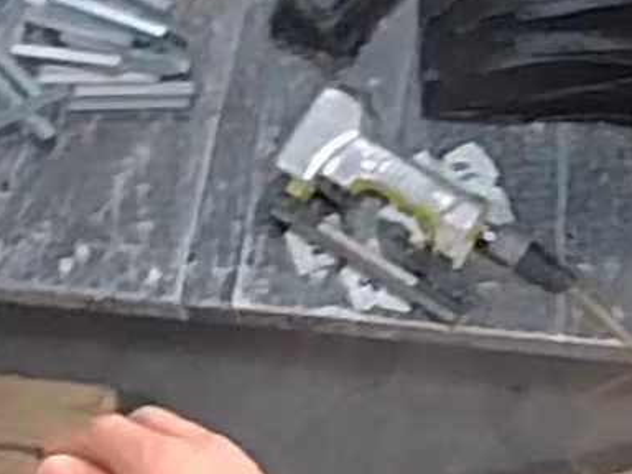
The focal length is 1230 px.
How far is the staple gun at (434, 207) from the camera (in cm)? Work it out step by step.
Opposite edges: (315, 97), (568, 293)
Physical size ≈ 25.8 cm
Apparent size = √((568 - 315)² + (293 - 97)²) = 320 px
Depth = focal length × physical size / apparent size = 1230 × 25.8 / 320 = 99.2 cm
